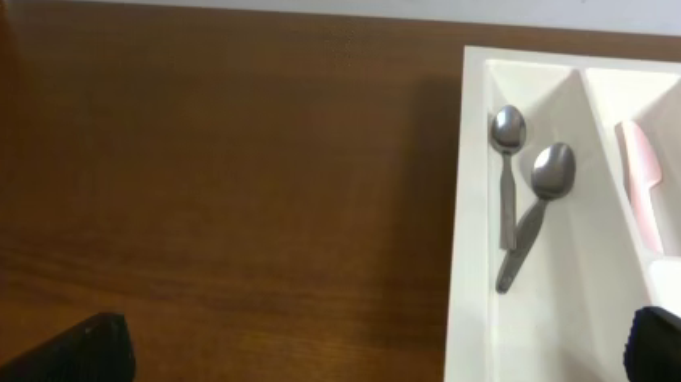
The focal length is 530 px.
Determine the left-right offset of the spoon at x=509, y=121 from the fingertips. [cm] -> right by 9.7
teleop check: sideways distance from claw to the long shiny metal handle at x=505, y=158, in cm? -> right by 9.2
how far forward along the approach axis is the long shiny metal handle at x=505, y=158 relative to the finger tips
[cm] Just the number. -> 28.3
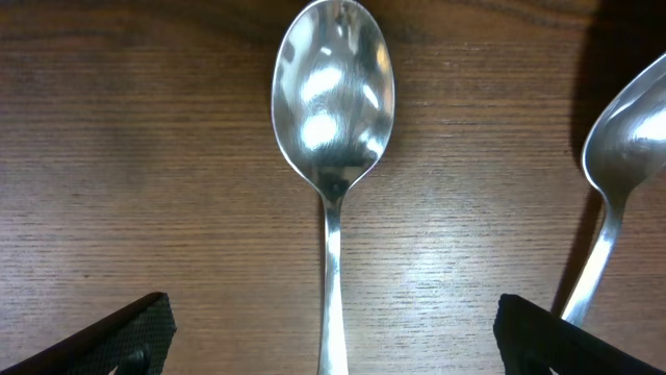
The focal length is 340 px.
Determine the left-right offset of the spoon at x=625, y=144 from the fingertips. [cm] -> right by 10.5
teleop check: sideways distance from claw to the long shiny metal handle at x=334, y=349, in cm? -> right by 0.2
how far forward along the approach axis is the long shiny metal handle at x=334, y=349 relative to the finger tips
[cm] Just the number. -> 4.2
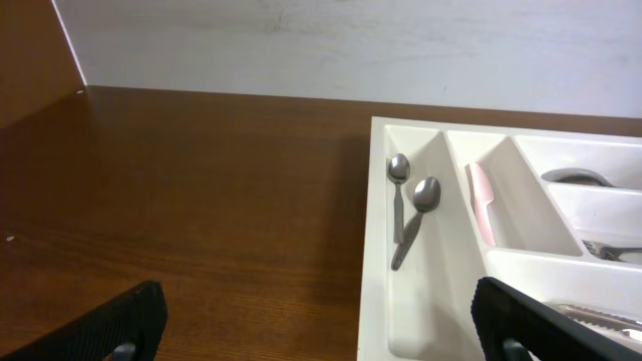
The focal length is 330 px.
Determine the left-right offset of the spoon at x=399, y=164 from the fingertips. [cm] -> right by 9.7
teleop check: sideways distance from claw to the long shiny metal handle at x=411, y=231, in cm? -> right by 9.3
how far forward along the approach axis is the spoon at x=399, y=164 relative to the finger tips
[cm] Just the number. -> 30.4
